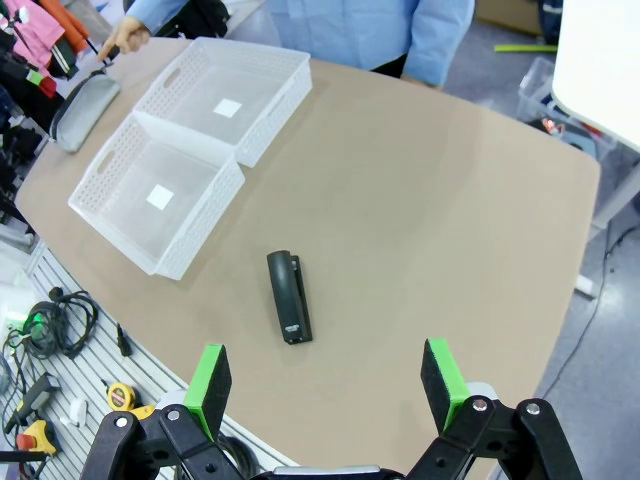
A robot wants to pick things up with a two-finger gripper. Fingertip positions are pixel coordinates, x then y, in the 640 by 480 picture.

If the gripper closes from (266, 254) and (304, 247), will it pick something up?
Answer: No

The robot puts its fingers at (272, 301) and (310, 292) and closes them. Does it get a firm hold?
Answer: Yes

